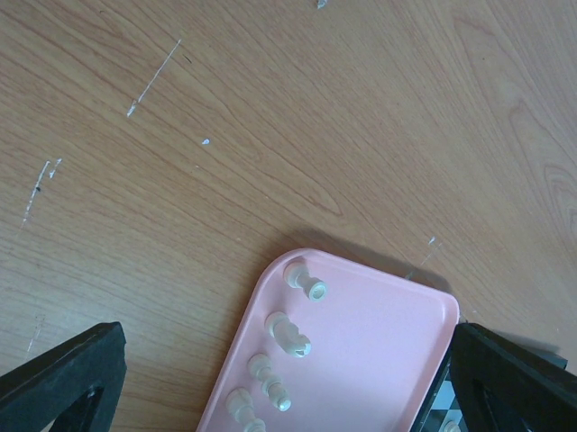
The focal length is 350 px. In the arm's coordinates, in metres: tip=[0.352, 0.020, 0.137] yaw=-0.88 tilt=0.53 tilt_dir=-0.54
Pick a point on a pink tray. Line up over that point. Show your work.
Pink tray: at (380, 332)
Going straight down, the gripper lands at: (182, 229)
Gap right in the picture ≈ 0.154 m
Gap up in the picture ≈ -0.115 m
Picture right, in the arm's axes = (cos(yaw), sin(yaw)) = (cos(-0.88), sin(-0.88)) = (0.637, -0.771)
Picture up, in the arm's axes = (-sin(yaw), cos(yaw)) = (0.771, 0.637)
Move = gap right × picture right + gap up × picture up = 0.154 × (0.637, -0.771) + (-0.115) × (0.771, 0.637) = (0.009, -0.192) m
New position = tip + move = (0.352, 0.020) + (0.009, -0.192) = (0.361, -0.172) m
Distance to move = √(0.009² + (-0.192)²) = 0.192 m
Lined up before the move (within 0.02 m)? 0.192 ≥ 0.02, so no
